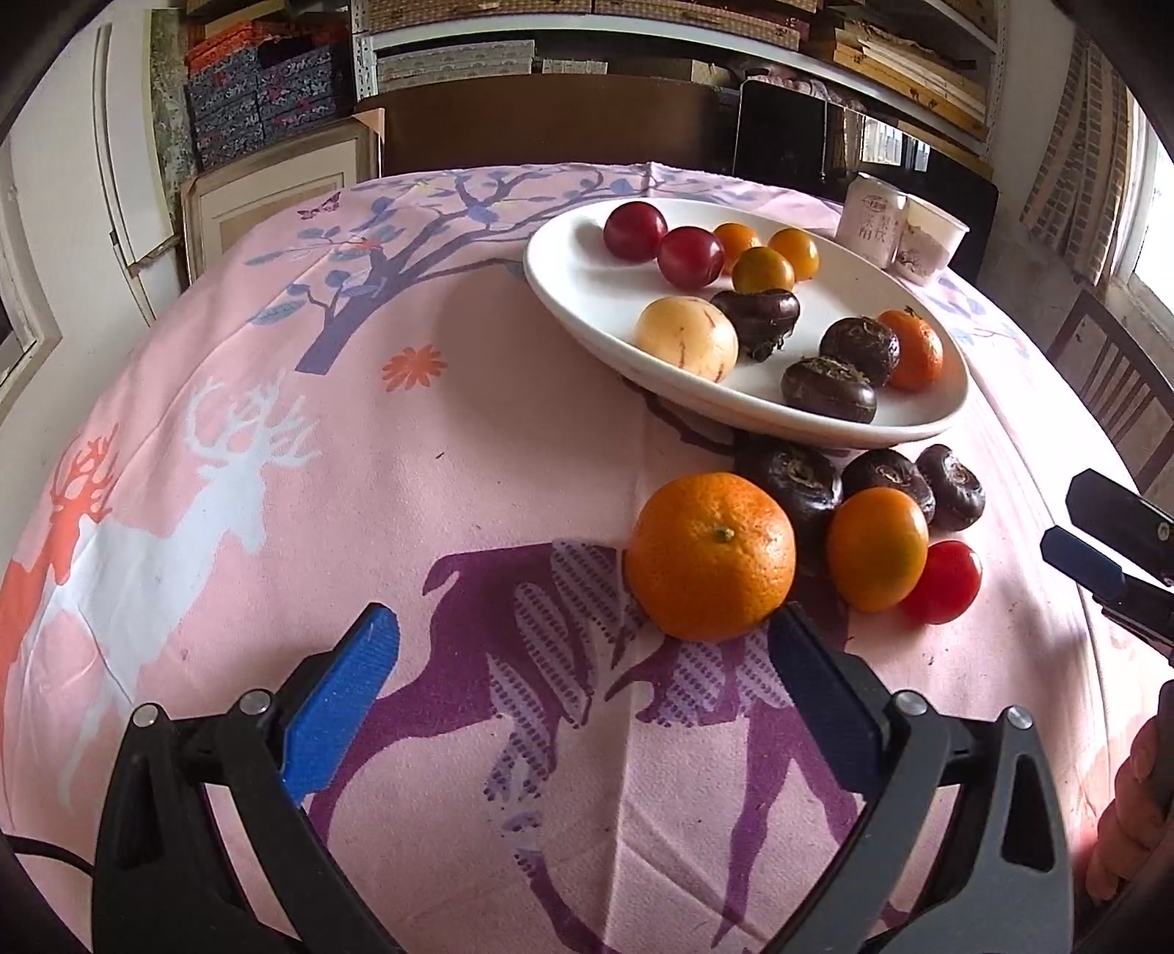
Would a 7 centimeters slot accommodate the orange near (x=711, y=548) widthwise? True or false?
true

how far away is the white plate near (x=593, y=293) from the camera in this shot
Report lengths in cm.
approx. 23 centimeters

